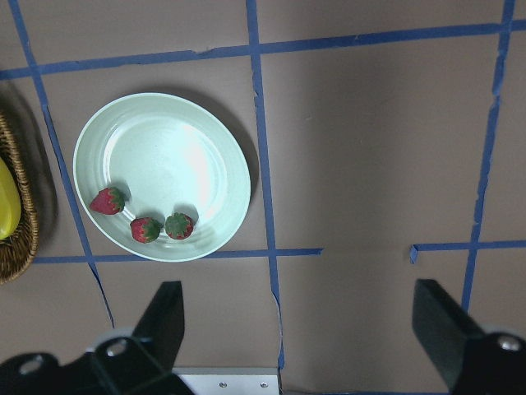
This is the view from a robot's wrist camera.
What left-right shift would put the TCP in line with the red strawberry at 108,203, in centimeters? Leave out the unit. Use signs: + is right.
-19.6

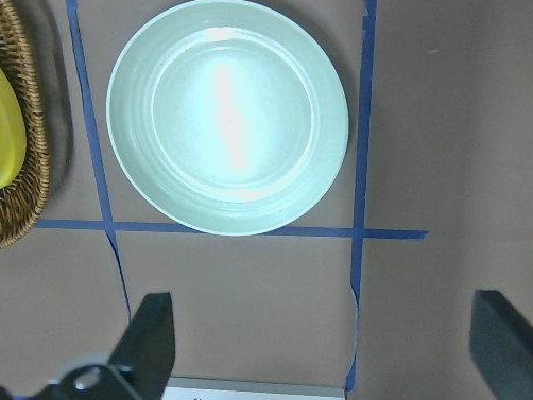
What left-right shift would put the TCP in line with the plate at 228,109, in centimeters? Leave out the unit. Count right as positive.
-6.4

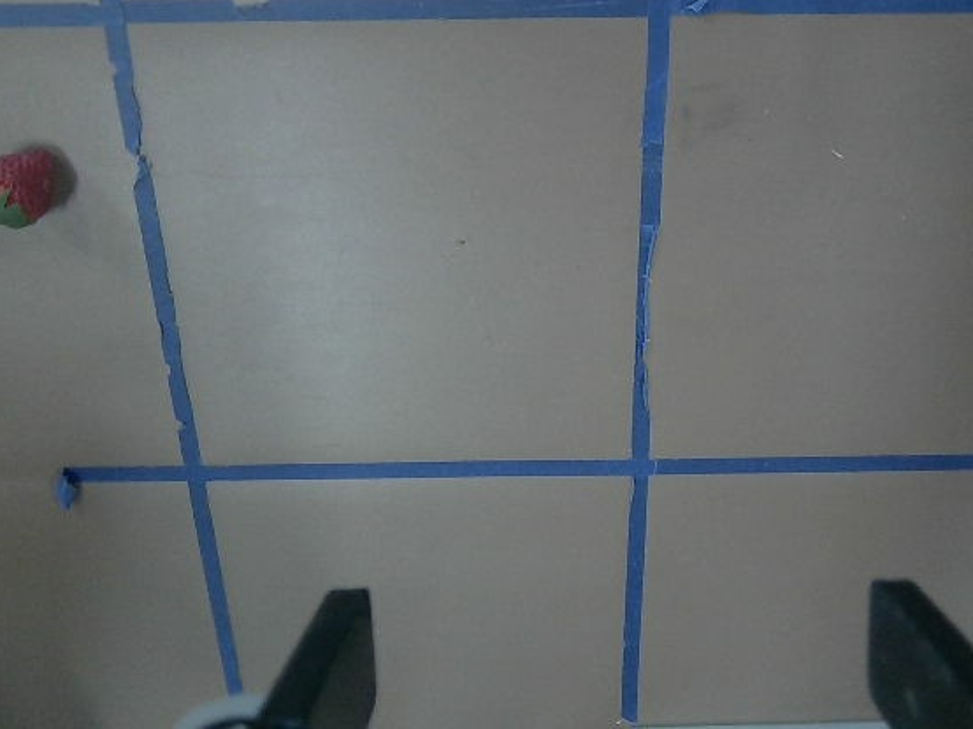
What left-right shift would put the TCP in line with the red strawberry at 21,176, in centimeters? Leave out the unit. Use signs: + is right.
-25.3

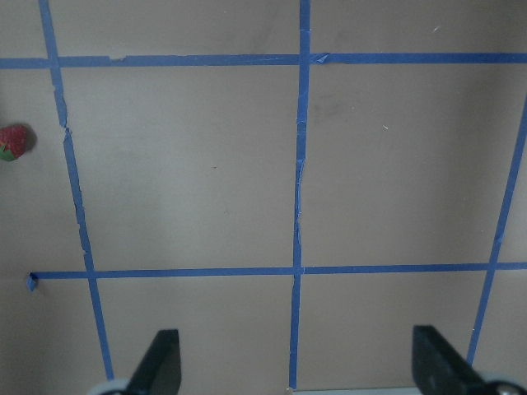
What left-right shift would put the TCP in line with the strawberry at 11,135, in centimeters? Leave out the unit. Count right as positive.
-26.2

